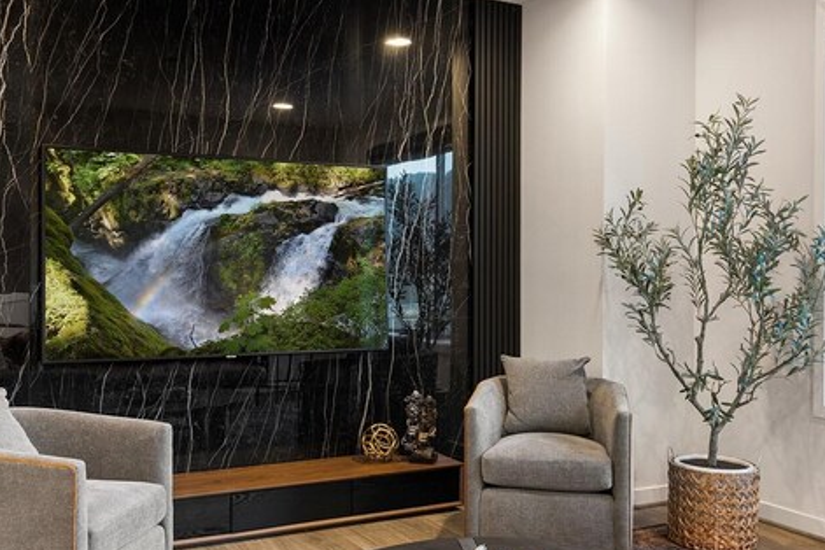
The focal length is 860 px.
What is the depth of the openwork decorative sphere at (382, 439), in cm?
450.0
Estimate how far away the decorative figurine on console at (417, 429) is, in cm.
453.9
